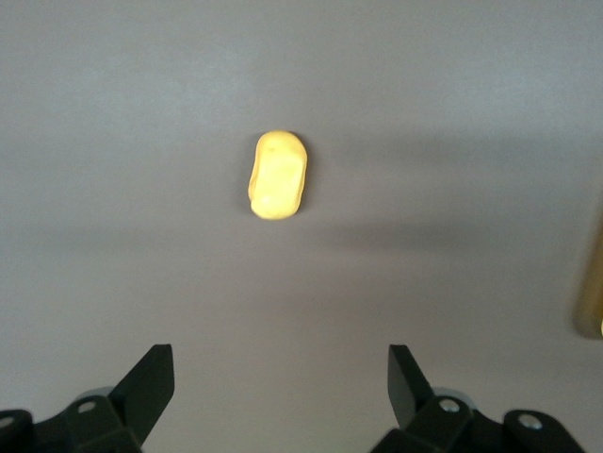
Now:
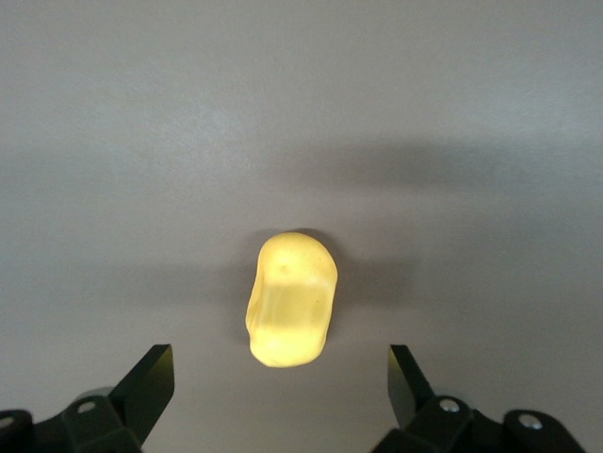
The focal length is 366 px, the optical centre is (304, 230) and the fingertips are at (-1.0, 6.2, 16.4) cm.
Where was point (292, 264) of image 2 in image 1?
[278, 147]
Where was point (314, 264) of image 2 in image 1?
[292, 147]
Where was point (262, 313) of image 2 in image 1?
[258, 179]
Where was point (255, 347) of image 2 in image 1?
[254, 204]
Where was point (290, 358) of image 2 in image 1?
[277, 208]
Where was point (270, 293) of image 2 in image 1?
[263, 164]
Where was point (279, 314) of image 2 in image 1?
[269, 178]
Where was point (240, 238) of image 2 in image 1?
[244, 138]
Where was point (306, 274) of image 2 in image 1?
[287, 152]
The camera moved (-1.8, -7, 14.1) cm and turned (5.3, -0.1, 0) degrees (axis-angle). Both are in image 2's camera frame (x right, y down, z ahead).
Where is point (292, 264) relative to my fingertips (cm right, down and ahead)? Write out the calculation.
In image 1: (278, 147)
Lens distortion: small
Corrected for the turn = (278, 147) rotated by (-5.3, 0.1, 0) degrees = (279, 182)
Parallax in y = 182 - 264 = -82 px
Pixels from centre = 182 - 230 = -48 px
Depth = (focal length · move down - pixels from centre · move ahead) / parallax = (366 · (-7) - (-48) · 14.1) / (-82) = (-2562 - (-676.8)) / (-82) = -1885.2 / (-82) = 23.0 cm
Right of the camera = (x - centre x) · depth / focal length = (292 - 304) · 23.0 / 366 = -0.8 cm
Down from the camera = (y - centre y) · depth / focal length = (264 - 230) · 23.0 / 366 = 2.1 cm
From the fingertips = (right, down, depth) - fingertips = (-0.8, 2.1, 23.0) - (-1.0, 6.2, 16.4) = (0.2, -4.1, 6.6) cm
Is that point where the fingertips would close? no
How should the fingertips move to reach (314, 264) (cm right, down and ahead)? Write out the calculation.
In image 1: (292, 147)
Lens distortion: small
Corrected for the turn = (292, 147) rotated by (-5.3, 0.1, 0) degrees = (293, 182)
Parallax in y = 182 - 264 = -82 px
Pixels from centre = 182 - 230 = -48 px
Depth = (focal length · move down - pixels from centre · move ahead) / parallax = (366 · (-7) - (-48) · 14.1) / (-82) = (-2562 - (-676.8)) / (-82) = -1885.2 / (-82) = 23.0 cm
Right of the camera = (x - centre x) · depth / focal length = (314 - 304) · 23.0 / 366 = 0.6 cm
Down from the camera = (y - centre y) · depth / focal length = (264 - 230) · 23.0 / 366 = 2.1 cm
From the fingertips = (right, down, depth) - fingertips = (0.6, 2.1, 23.0) - (-1.0, 6.2, 16.4) = (1.6, -4.1, 6.6) cm
Is that point where the fingertips would close? no
